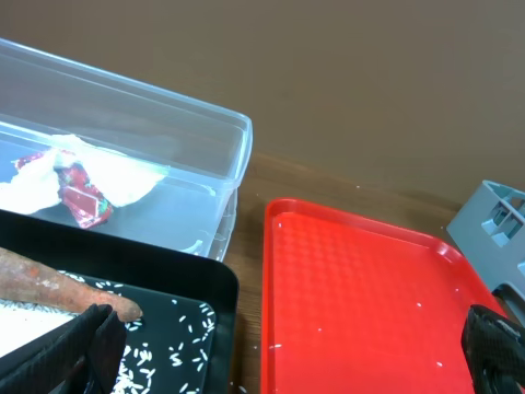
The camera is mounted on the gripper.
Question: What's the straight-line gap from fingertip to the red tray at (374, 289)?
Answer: 32.3 cm

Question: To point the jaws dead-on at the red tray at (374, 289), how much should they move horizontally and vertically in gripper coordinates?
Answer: right 9.1 cm, down 19.5 cm

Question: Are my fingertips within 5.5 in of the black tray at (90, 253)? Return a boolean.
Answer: false

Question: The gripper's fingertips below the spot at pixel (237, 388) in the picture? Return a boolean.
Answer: false

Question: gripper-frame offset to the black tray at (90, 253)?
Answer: left 16.2 cm, down 9.1 cm, forward 16.2 cm

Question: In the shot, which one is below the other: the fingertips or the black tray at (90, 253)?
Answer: the fingertips

